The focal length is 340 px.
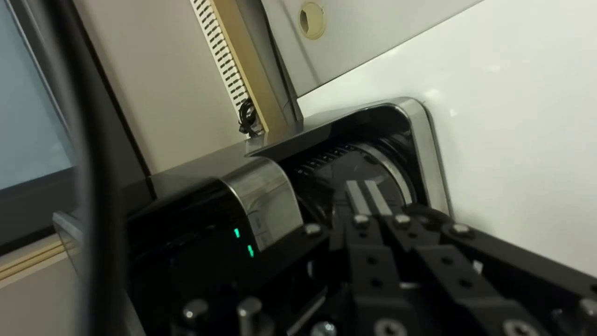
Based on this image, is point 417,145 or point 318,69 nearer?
point 417,145

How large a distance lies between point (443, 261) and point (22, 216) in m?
0.547

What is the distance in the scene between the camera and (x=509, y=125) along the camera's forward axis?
0.328 meters

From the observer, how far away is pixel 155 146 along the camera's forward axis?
568 mm

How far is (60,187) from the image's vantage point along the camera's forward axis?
48.1 centimetres

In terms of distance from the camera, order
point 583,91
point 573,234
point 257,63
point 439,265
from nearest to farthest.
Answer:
point 439,265, point 583,91, point 573,234, point 257,63

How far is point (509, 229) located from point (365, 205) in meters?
0.293

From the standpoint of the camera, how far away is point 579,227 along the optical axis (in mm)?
309

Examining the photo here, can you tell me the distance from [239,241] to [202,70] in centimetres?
49.7

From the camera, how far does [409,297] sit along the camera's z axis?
9.3 cm

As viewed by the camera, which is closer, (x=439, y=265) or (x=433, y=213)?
(x=439, y=265)

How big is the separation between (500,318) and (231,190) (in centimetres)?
18.1

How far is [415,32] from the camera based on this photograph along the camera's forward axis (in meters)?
0.427

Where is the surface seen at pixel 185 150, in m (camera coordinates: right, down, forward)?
(-0.198, -0.032, 0.593)

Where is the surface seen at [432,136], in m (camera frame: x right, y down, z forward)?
(0.147, -0.037, 0.380)

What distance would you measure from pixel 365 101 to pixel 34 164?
1.557 feet

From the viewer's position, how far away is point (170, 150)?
580 mm

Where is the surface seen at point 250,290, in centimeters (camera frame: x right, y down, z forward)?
(-1.3, 3.3, 9.2)

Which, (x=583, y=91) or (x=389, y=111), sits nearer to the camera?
(x=583, y=91)

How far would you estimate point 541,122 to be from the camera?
30.7 centimetres

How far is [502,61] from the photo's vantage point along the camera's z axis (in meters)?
0.317

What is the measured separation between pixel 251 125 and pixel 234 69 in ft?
0.341

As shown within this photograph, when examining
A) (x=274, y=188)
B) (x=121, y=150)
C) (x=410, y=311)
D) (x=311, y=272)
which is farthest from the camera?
(x=121, y=150)
